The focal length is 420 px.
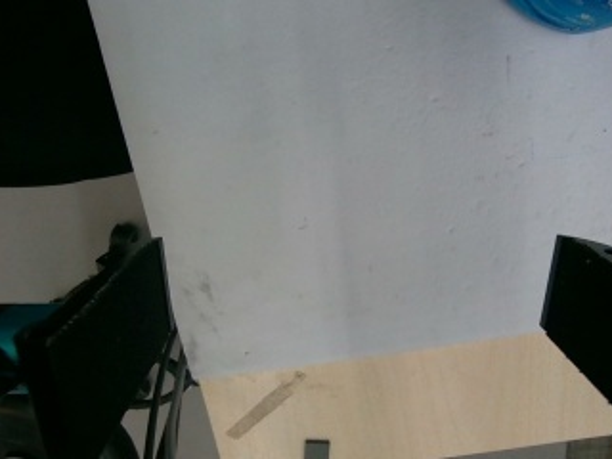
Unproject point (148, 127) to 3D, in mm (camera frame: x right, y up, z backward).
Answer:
(-98, 64, -258)

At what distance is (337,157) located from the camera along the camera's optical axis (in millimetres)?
262

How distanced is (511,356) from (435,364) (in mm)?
60

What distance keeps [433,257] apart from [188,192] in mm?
167

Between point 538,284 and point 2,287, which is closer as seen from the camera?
point 538,284

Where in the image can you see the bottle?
(584,10)

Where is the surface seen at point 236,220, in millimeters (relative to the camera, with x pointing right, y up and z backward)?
(-46, 6, -273)

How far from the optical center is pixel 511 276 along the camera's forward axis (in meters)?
0.28

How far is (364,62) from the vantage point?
0.25 m

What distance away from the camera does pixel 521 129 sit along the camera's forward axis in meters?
0.26

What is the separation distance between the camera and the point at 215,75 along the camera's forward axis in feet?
0.82

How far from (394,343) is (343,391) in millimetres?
68

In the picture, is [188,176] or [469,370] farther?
[469,370]

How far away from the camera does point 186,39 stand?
0.802 ft

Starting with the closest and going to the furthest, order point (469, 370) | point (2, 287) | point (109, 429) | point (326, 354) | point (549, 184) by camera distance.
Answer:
point (109, 429)
point (549, 184)
point (326, 354)
point (469, 370)
point (2, 287)

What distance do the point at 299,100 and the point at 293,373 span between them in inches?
8.10

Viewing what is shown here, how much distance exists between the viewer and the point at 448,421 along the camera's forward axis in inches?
13.31

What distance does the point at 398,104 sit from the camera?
25.2 centimetres
